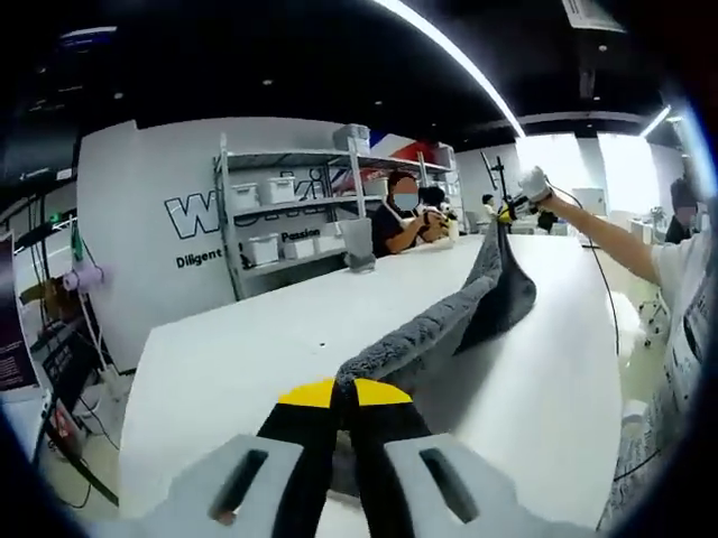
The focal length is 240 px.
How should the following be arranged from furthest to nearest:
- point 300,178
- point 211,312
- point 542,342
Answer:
point 300,178 > point 211,312 > point 542,342

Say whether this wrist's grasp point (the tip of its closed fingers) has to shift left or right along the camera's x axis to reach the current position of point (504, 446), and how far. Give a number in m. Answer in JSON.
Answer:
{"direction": "right", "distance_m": 0.179}

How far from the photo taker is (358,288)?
890 mm

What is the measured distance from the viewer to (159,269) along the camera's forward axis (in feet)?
5.971

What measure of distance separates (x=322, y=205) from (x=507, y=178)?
4.584 m

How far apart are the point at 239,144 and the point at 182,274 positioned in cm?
161.8

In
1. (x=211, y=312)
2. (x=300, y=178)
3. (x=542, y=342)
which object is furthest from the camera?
(x=300, y=178)

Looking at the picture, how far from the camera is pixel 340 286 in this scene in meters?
0.956

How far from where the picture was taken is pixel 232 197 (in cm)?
186.9

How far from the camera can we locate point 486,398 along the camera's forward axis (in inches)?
10.22

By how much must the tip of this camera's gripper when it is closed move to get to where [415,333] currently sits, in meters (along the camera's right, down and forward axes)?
(0.045, -0.009, 0.023)

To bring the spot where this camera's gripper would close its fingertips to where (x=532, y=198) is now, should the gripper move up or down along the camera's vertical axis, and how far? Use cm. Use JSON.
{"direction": "up", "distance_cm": 22.0}

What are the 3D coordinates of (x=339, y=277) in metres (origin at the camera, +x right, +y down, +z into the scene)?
(-0.056, 0.031, 1.110)

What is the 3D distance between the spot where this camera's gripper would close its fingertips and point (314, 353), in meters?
0.379

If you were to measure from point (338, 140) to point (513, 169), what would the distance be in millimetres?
4348

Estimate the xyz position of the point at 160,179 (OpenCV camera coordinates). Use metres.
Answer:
(-1.974, -0.944, 1.728)

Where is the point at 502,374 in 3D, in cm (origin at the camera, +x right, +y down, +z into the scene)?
(24.0, 16.6, 29.4)

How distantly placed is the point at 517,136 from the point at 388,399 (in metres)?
6.481

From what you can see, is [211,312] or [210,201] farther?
[210,201]

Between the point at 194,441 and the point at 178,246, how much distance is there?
238.0 centimetres

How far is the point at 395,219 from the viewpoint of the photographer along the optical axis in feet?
5.273

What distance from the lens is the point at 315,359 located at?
454 millimetres

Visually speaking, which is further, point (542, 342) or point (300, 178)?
point (300, 178)

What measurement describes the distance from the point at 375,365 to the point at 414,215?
1.667 metres

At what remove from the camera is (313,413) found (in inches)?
3.15

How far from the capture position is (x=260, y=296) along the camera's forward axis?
98.6cm
